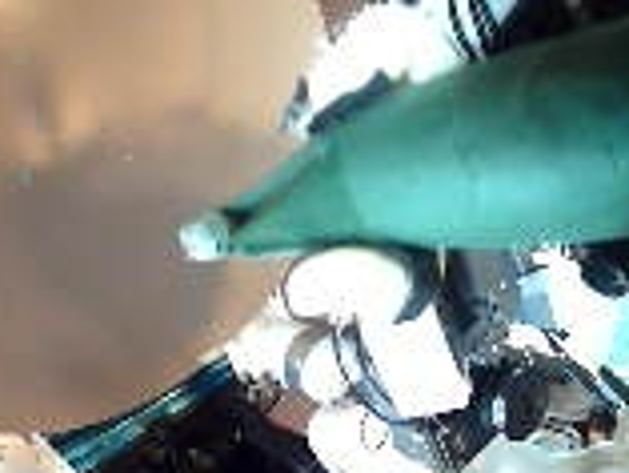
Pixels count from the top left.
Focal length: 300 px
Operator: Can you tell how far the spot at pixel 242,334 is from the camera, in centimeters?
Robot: About 49 cm.
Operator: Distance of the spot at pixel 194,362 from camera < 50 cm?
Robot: Yes
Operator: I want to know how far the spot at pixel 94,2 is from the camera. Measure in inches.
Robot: Somewhere near 9 in.
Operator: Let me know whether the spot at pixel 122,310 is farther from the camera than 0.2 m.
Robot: Yes
